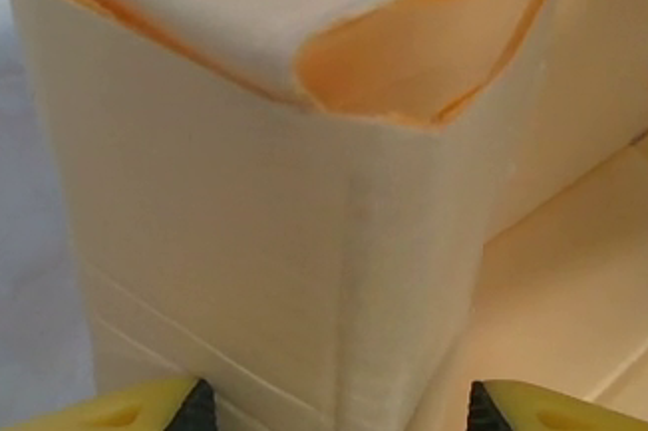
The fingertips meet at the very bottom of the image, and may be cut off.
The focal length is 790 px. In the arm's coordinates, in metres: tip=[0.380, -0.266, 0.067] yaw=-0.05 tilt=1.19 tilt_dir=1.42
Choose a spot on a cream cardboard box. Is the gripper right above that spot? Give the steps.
Cream cardboard box: pixel (305, 10)
Going straight down, the gripper lands at: (341, 416)
Error right in the image ≈ -0.015 m
Error up in the image ≈ 0.008 m
Image right, in the arm's axes = (cos(yaw), sin(yaw)) = (cos(-0.05), sin(-0.05)) = (0.999, -0.050)
Image up, in the arm's axes = (-sin(yaw), cos(yaw)) = (0.050, 0.999)
Move = error right × image right + error up × image up = -0.015 × (0.999, -0.050) + 0.008 × (0.050, 0.999) = (-0.015, 0.009) m
New position = tip + move = (0.380, -0.266) + (-0.015, 0.009) = (0.365, -0.257) m
Distance to move = √((-0.015)² + 0.009²) = 0.017 m
Lined up (within 0.02 m)? 0.017 < 0.02, so yes
